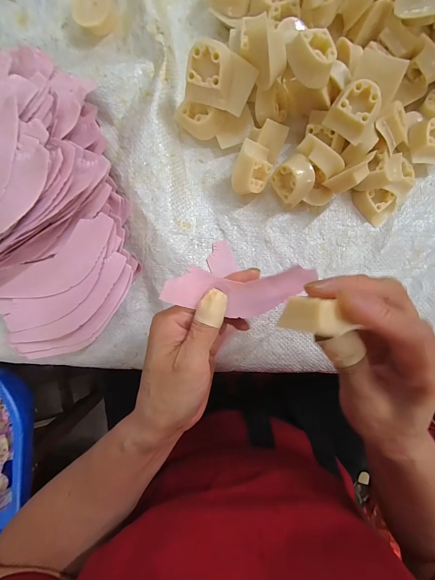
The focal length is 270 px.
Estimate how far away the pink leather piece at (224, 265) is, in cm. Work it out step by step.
Opposite edges: (159, 298), (317, 276)
Physical size ≈ 11.4 cm
Size in the image = √((317 - 159)² + (298 - 276)²) = 160 px
Depth = focal length · physical size / size in the image = 270 · 11.4 / 160 = 19.2 cm
